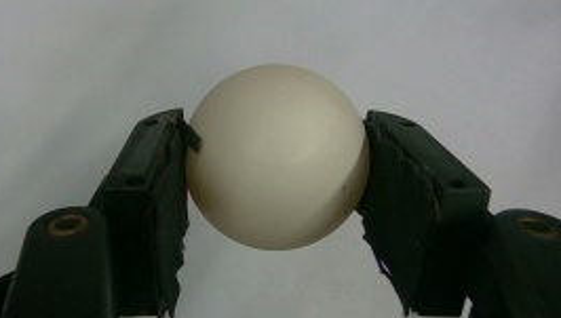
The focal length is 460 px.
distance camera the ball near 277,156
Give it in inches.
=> approximately 3.1 in
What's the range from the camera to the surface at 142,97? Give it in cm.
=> approximately 20.3 cm
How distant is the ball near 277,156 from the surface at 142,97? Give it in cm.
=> approximately 14.2 cm
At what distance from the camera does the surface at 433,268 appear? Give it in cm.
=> approximately 7.0 cm
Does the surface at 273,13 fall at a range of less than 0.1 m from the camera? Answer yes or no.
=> no
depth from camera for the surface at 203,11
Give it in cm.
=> approximately 21.9 cm
